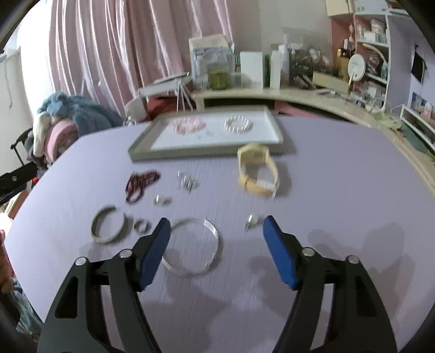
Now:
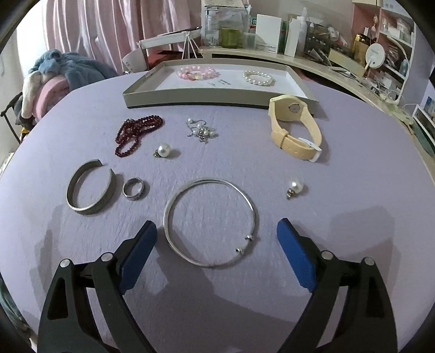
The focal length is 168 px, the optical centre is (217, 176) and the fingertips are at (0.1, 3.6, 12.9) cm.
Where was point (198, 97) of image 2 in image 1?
[185, 154]
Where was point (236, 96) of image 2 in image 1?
[214, 149]
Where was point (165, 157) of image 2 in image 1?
[161, 204]
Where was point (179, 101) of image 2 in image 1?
[172, 156]
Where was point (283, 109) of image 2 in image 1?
[249, 158]
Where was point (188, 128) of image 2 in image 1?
[177, 180]
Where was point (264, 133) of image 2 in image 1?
[234, 179]
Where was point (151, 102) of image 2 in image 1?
[151, 157]
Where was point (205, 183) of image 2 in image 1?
[187, 222]
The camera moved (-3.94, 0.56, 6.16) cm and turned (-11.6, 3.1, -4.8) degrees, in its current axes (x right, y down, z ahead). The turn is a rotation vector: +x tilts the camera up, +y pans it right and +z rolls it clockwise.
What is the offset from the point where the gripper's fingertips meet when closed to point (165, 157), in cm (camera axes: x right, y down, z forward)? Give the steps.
In image 1: (161, 204)
Lens distortion: too large to triangulate
Estimated depth ~ 16.2 cm
Right of the camera ~ -5.2 cm
Down from the camera ~ -1.9 cm
Offset = (right, down, depth) - fingertips = (-5.2, -1.9, 16.2) - (0.1, 3.6, 12.9) = (-5.3, -5.5, 3.3) cm
Between the fingers? no
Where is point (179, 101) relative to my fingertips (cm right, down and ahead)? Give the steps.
In image 1: (172, 156)
Lens distortion: too large to triangulate
Estimated depth ~ 21.7 cm
Right of the camera ~ -5.3 cm
Down from the camera ~ -10.7 cm
Offset = (right, down, depth) - fingertips = (-5.3, -10.7, 21.7) - (0.1, 3.6, 12.9) = (-5.4, -14.3, 8.8) cm
Between the fingers? no
